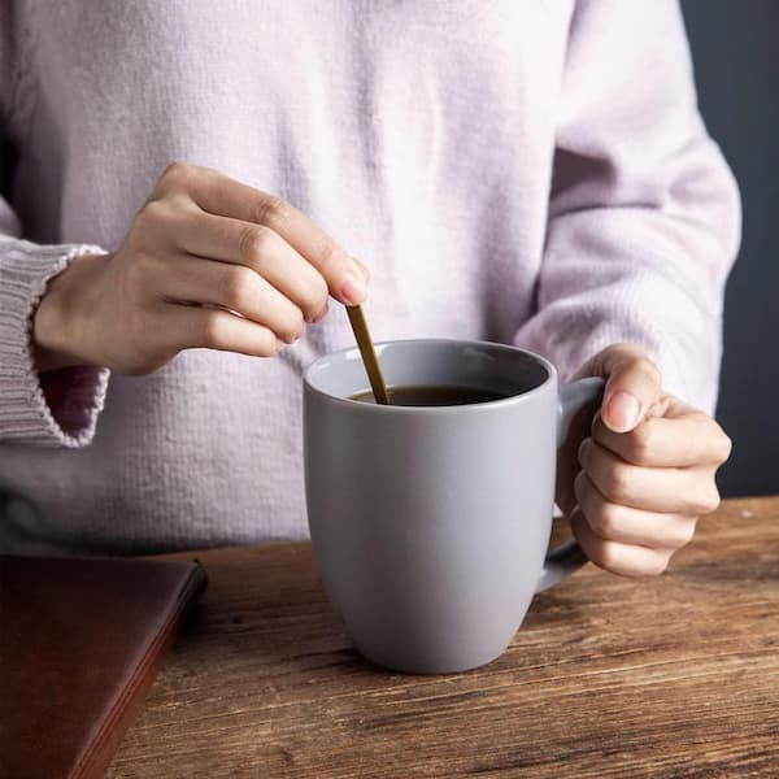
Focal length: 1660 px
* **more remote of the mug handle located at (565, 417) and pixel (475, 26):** pixel (475, 26)
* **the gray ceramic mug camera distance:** 56 centimetres
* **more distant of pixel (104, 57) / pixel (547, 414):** pixel (104, 57)
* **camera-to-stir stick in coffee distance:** 60 centimetres
